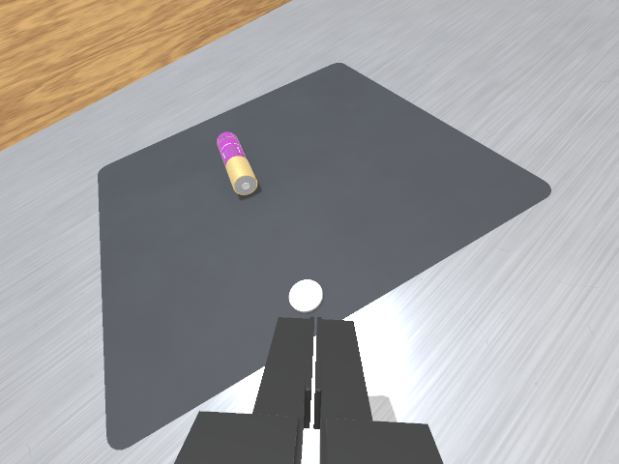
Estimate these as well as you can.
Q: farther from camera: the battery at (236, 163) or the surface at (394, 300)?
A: the battery at (236, 163)
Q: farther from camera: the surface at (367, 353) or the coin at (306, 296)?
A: the coin at (306, 296)
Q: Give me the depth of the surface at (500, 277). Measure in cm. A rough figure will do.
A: 15 centimetres
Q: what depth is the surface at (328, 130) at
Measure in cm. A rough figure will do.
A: 26 centimetres
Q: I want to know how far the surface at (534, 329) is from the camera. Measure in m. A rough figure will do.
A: 0.14 metres
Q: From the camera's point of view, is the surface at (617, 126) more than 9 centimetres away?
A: yes
